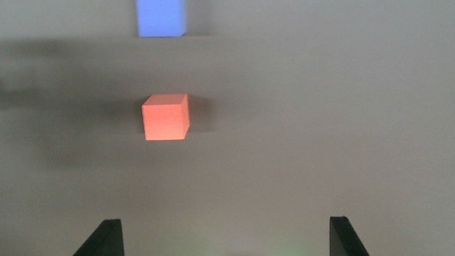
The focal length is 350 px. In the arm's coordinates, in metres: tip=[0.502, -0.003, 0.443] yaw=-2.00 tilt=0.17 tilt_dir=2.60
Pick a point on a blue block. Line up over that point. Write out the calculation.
Blue block: pixel (161, 13)
Going straight down, the gripper lands at: (245, 55)
Offset right in the picture ≈ -0.120 m
Offset up in the picture ≈ 0.076 m
Picture right, in the arm's axes = (cos(yaw), sin(yaw)) = (cos(-2.00), sin(-2.00)) = (-0.416, -0.909)
Picture up, in the arm's axes = (-sin(yaw), cos(yaw)) = (0.909, -0.416)
Move = offset right * picture right + offset up * picture up = -0.120 * (-0.416, -0.909) + 0.076 * (0.909, -0.416) = (0.119, 0.077) m
Goal = tip + move = (0.502, -0.003) + (0.119, 0.077) = (0.621, 0.074) m
Length of the move = sqrt(0.119^2 + 0.077^2) = 0.142 m
Lined up to begin with (within 0.02 m)? 0.142 >= 0.02, so no
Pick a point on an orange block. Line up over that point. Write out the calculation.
Orange block: pixel (166, 112)
Going straight down, the gripper lands at: (245, 55)
Offset right in the picture ≈ -0.127 m
Offset up in the picture ≈ -0.079 m
Picture right, in the arm's axes = (cos(yaw), sin(yaw)) = (cos(-2.00), sin(-2.00)) = (-0.416, -0.909)
Picture up, in the arm's axes = (-sin(yaw), cos(yaw)) = (0.909, -0.416)
Move = offset right * picture right + offset up * picture up = -0.127 * (-0.416, -0.909) + (-0.079) * (0.909, -0.416) = (-0.019, 0.148) m
Goal = tip + move = (0.502, -0.003) + (-0.019, 0.148) = (0.483, 0.145) m
Length of the move = sqrt((-0.019)^2 + 0.148^2) = 0.149 m
Lined up to begin with (within 0.02 m)? 0.149 >= 0.02, so no
